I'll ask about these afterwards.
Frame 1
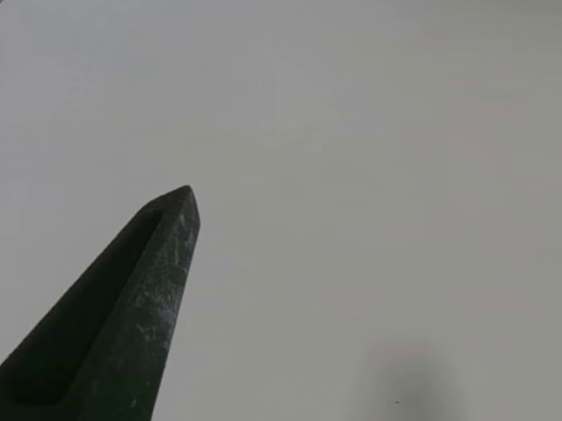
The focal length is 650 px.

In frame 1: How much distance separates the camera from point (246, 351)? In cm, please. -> 20.8
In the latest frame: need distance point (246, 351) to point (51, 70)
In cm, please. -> 19.8
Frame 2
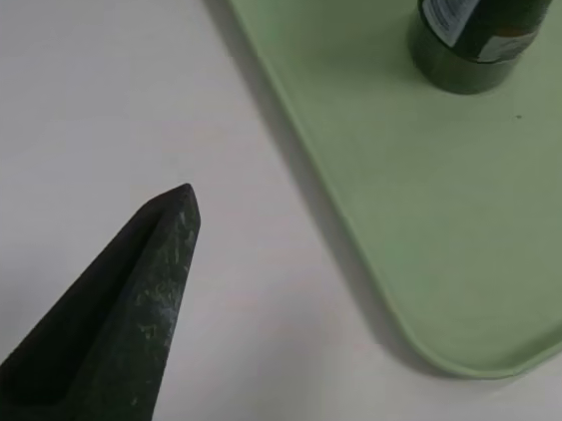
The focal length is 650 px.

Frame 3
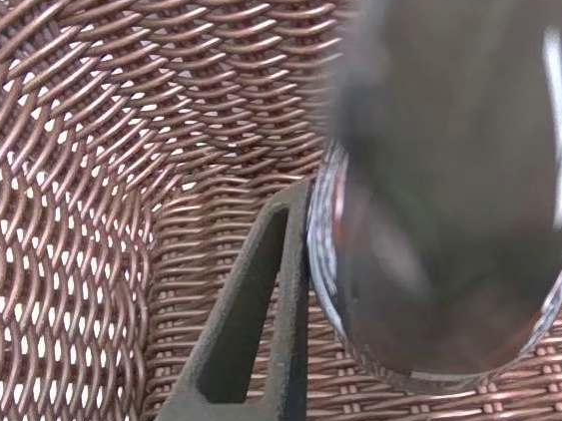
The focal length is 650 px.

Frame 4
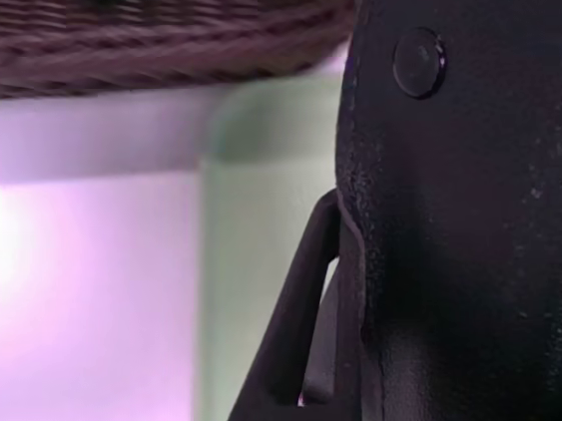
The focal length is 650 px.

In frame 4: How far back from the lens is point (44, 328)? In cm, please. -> 34.0
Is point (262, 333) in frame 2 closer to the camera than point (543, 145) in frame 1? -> yes
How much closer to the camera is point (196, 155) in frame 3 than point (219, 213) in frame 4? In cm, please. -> 8.0
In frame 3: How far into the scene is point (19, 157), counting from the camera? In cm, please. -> 21.0
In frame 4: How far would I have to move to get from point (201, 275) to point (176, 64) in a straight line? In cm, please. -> 11.6
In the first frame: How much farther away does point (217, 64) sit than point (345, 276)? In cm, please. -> 10.7
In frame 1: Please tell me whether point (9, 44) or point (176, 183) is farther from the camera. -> point (9, 44)
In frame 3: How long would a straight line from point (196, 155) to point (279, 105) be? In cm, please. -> 4.0
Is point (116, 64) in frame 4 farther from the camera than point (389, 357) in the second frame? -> yes
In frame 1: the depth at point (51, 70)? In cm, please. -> 33.7
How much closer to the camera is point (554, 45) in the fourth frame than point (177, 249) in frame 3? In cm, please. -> 18.4
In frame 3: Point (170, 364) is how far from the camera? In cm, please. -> 22.5
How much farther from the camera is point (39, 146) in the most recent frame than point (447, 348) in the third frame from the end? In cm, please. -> 14.5
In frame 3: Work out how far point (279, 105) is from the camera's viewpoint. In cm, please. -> 23.9
